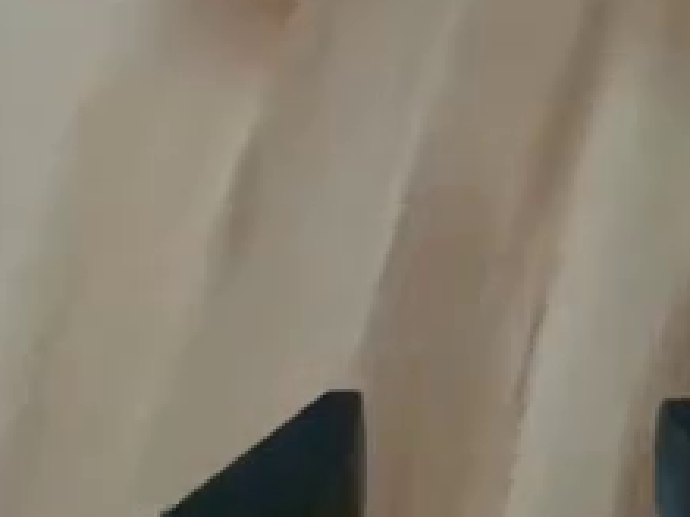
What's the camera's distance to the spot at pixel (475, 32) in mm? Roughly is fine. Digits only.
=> 290
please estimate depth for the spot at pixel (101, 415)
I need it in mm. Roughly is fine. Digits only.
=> 249
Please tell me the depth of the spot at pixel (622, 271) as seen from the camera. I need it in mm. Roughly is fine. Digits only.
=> 266
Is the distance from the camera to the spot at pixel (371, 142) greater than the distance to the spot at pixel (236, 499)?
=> Yes.
